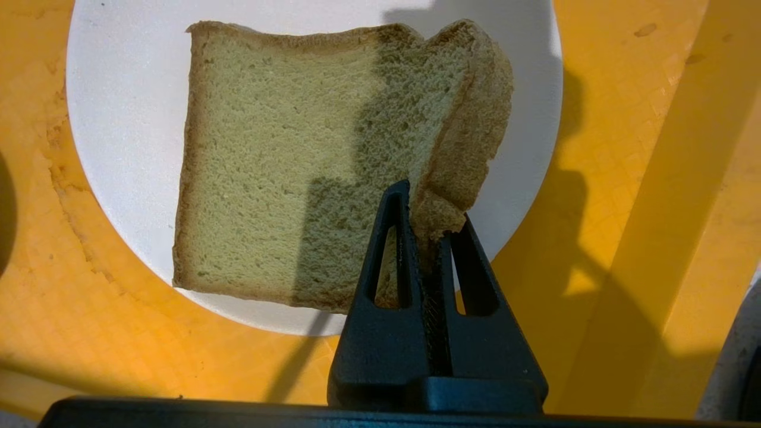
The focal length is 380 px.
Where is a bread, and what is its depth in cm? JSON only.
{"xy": [331, 115], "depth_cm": 13.4}
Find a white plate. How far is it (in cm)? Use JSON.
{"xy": [128, 66], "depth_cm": 15.5}
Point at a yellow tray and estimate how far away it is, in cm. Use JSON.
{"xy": [625, 263], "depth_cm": 16.8}
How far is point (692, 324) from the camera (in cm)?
14.9
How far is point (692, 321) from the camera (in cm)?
14.8
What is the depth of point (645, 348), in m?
0.153
